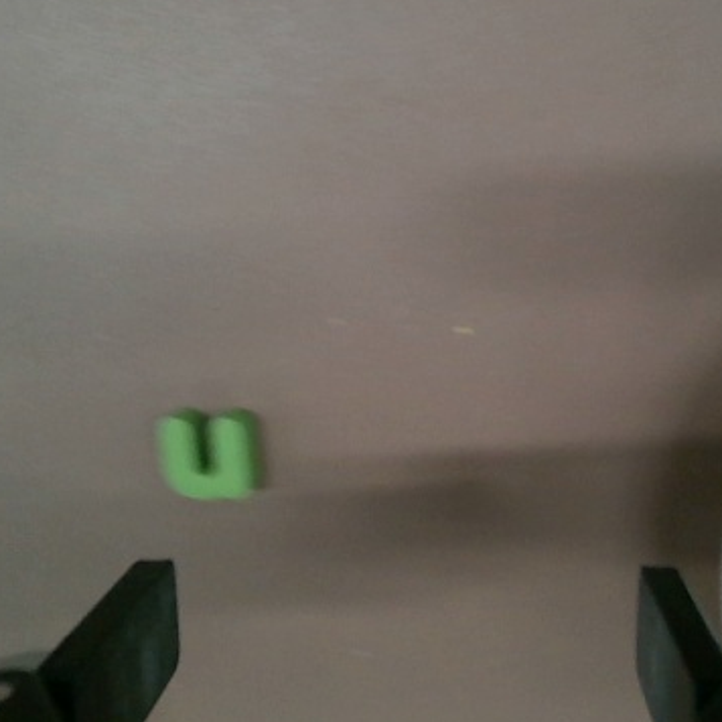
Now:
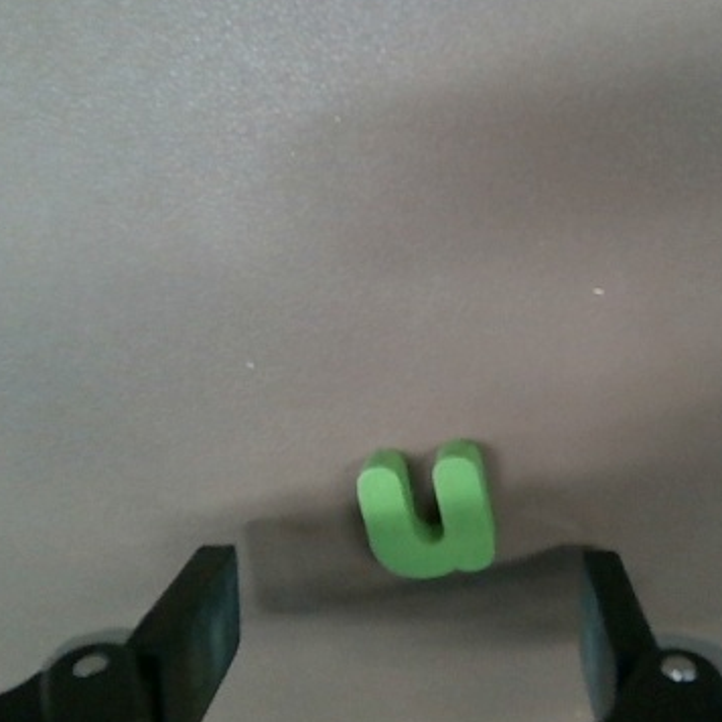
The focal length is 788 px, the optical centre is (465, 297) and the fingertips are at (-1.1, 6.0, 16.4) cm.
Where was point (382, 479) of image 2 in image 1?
[176, 427]
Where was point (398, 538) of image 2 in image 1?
[183, 469]
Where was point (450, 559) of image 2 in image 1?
[220, 489]
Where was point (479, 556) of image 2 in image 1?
[236, 488]
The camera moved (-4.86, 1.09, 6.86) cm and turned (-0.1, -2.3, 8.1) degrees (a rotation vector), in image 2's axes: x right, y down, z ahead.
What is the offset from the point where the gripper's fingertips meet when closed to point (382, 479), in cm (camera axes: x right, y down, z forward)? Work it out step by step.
In image 1: (176, 427)
Lens distortion: small
With the camera's turn undone = (176, 427) rotated by (0.1, 2.3, -8.1) degrees = (232, 461)
Disparity in x = 232 - 382 = -150 px
Pixels from centre = 232 - 465 = -233 px
Depth = (focal length * move right - pixels from centre * move ahead) / disparity = (788 * (-4.86) - (-233) * 6.86) / (-150) = (-3829.68 - (-1598.38)) / (-150) = -2231.3 / (-150) = 14.9 cm
Right of the camera = (x - centre x) * depth / focal length = (382 - 465) * 14.9 / 788 = -1.6 cm
Down from the camera = (y - centre y) * depth / focal length = (479 - 297) * 14.9 / 788 = 3.4 cm
From the fingertips = (right, down, depth) - fingertips = (-1.6, 3.4, 14.9) - (-1.1, 6.0, 16.4) = (-0.5, -2.6, -1.5) cm
Is that point where the fingertips would close? no
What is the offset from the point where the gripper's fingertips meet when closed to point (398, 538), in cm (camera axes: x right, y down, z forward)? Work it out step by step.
In image 1: (183, 469)
Lens distortion: small
With the camera's turn undone = (183, 469) rotated by (0.1, 2.3, -8.1) degrees = (245, 501)
Disparity in x = 245 - 398 = -153 px
Pixels from centre = 245 - 465 = -220 px
Depth = (focal length * move right - pixels from centre * move ahead) / disparity = (788 * (-4.86) - (-220) * 6.86) / (-153) = (-3829.68 - (-1509.2)) / (-153) = -2320.48 / (-153) = 15.2 cm
Right of the camera = (x - centre x) * depth / focal length = (398 - 465) * 15.2 / 788 = -1.3 cm
Down from the camera = (y - centre y) * depth / focal length = (538 - 297) * 15.2 / 788 = 4.6 cm
From the fingertips = (right, down, depth) - fingertips = (-1.3, 4.6, 15.2) - (-1.1, 6.0, 16.4) = (-0.2, -1.4, -1.2) cm
Is that point where the fingertips would close? maybe
